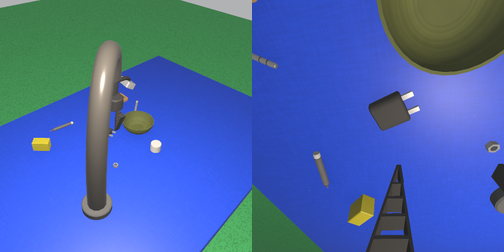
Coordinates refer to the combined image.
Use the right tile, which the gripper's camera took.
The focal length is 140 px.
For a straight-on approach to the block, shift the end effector 9.8 centimetres to the left and 18.7 centimetres down.
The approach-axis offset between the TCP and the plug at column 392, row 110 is 7.4 centimetres.
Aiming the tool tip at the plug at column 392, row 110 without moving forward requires 4.6 centimetres to the left and 2.4 centimetres up.
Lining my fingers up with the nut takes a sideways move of 11.9 centimetres to the right.
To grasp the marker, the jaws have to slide left.
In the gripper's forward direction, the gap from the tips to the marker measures 9.0 centimetres.
